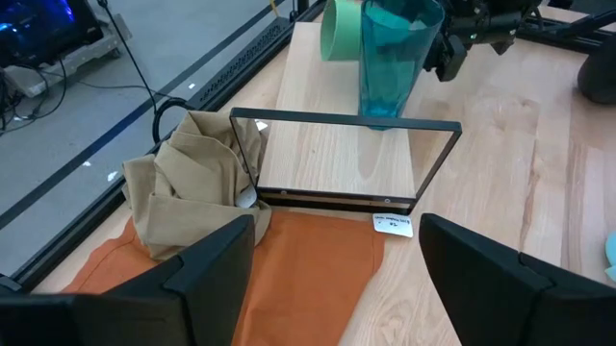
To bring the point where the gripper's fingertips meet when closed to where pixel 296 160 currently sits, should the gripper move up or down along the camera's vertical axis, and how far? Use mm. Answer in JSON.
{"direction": "up", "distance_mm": 39}

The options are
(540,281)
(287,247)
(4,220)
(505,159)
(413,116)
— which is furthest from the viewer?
(4,220)

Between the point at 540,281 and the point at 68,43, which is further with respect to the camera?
the point at 68,43

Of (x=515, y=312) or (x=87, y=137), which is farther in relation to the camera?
(x=87, y=137)

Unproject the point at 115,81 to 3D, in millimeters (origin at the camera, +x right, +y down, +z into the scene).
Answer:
(-1234, -598, 1948)

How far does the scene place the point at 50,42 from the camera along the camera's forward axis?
1796 millimetres

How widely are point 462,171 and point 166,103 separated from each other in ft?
4.352

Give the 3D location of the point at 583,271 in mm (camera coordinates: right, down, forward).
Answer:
(329, 115, 370)

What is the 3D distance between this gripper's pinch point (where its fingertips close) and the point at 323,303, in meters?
0.262

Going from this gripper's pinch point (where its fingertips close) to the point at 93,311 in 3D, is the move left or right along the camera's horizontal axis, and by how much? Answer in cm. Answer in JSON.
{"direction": "left", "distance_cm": 3.7}

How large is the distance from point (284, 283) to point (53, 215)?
1.527 m

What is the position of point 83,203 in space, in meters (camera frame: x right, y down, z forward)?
(-1.044, 0.127, 1.417)

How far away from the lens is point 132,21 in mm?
2404

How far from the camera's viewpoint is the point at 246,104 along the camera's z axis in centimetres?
54.5

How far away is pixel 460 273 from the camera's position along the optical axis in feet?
0.271

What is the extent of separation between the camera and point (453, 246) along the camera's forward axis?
85 millimetres

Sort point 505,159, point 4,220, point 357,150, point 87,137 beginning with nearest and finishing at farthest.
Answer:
1. point 357,150
2. point 505,159
3. point 4,220
4. point 87,137

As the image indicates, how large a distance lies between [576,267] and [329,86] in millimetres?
409

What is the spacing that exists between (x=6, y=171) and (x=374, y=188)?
196.1cm

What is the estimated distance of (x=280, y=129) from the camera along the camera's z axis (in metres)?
0.449

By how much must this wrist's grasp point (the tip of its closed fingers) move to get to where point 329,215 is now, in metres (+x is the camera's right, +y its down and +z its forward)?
(0.016, 0.035, 0.308)

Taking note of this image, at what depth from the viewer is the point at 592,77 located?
0.517 meters

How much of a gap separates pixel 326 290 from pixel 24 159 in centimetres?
194.1

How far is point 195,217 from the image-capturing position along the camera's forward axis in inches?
13.34

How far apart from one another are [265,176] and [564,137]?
0.483m

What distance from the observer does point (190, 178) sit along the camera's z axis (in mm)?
347
